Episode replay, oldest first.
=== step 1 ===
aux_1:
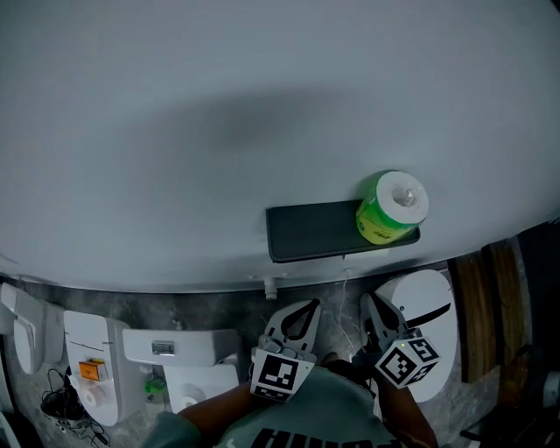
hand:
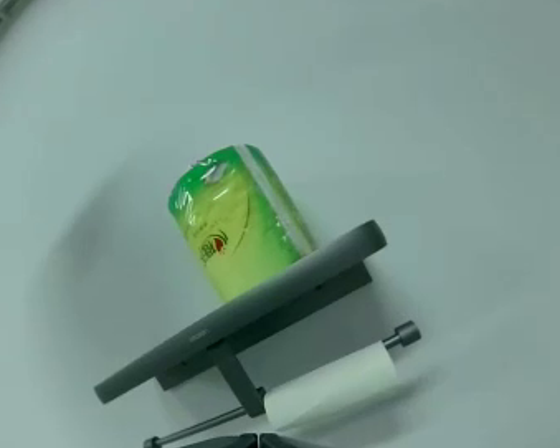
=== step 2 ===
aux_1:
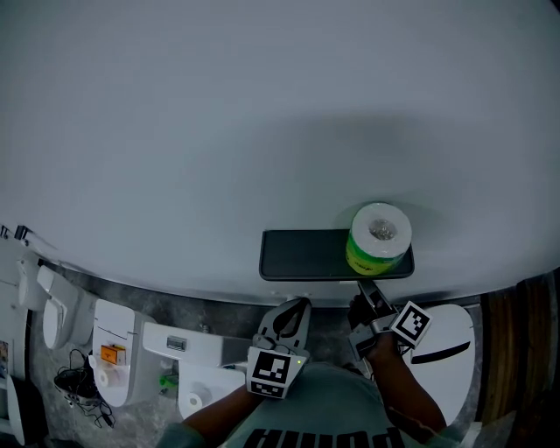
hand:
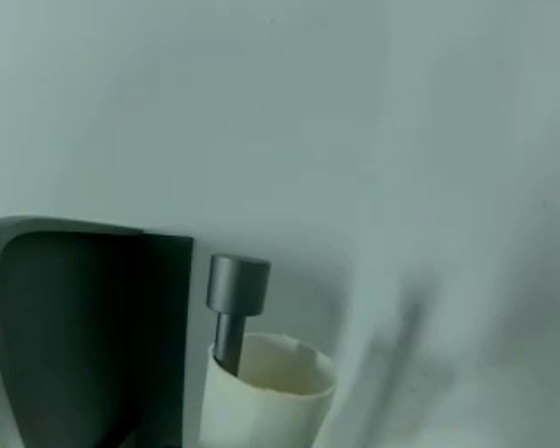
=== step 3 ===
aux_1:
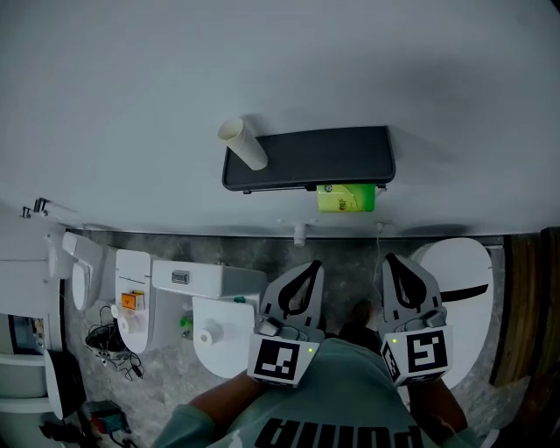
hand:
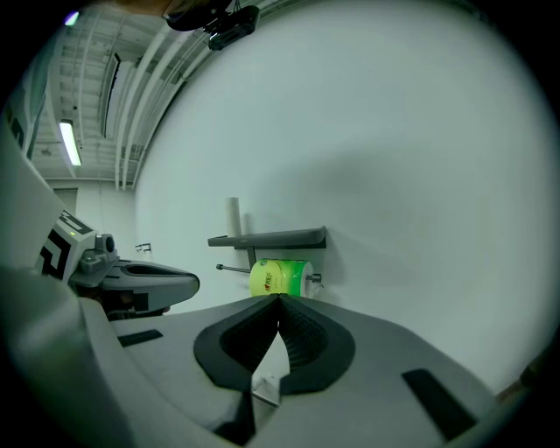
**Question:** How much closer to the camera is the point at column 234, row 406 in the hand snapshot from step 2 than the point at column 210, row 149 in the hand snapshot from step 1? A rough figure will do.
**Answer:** 0.24 meters

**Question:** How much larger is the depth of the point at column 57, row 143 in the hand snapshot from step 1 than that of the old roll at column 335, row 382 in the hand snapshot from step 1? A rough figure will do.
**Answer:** 0.19 meters

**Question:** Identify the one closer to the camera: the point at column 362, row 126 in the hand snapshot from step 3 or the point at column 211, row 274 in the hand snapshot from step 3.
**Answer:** the point at column 362, row 126 in the hand snapshot from step 3

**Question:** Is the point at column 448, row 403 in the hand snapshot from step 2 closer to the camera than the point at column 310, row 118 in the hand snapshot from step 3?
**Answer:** yes

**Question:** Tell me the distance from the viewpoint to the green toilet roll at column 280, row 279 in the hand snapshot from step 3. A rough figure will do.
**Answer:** 0.21 meters

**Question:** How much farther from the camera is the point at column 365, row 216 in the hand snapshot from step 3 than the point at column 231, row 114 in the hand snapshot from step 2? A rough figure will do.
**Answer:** 0.09 meters

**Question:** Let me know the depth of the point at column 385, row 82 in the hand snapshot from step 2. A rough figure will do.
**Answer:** 0.14 meters

